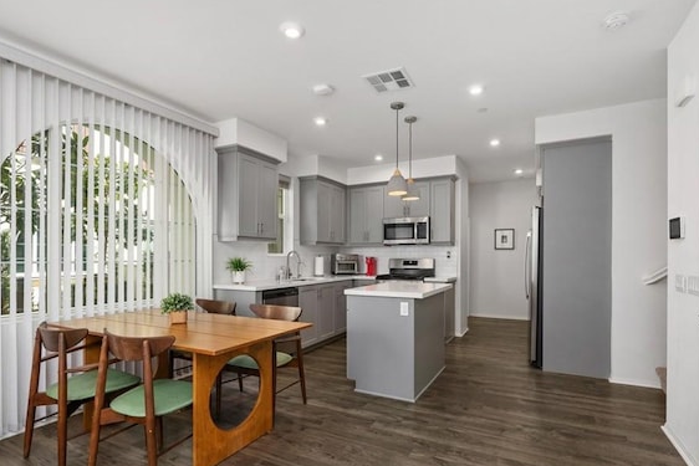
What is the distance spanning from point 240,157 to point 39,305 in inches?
92.2

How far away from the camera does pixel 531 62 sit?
2.98 meters

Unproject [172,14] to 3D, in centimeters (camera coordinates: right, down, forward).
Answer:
(-111, -137, 244)

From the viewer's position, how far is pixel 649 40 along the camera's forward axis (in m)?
2.64

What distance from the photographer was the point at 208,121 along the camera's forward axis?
4328 mm

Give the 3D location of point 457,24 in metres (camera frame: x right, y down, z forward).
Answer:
(0.71, -1.36, 2.50)

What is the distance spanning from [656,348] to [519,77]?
9.49 ft

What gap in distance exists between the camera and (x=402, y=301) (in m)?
3.33

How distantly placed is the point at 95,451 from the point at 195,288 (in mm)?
2169

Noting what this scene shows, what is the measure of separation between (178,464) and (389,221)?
4.56 meters

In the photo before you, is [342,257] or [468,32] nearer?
[468,32]

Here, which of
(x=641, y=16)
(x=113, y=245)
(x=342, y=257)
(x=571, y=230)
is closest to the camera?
(x=641, y=16)

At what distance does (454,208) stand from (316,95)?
313 cm

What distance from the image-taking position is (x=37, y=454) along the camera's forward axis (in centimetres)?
242

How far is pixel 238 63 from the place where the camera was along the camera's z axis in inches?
121

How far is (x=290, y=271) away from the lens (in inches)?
227

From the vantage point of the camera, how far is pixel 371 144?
521cm

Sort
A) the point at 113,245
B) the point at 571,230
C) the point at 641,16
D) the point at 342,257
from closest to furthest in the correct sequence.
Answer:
the point at 641,16
the point at 113,245
the point at 571,230
the point at 342,257

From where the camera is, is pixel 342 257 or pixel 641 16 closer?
pixel 641 16

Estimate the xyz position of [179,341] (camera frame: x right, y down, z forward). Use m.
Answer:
(-1.01, 0.65, 2.26)

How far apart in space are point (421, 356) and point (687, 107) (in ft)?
8.70

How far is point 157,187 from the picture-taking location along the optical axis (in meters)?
3.81

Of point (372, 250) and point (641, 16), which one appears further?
point (372, 250)
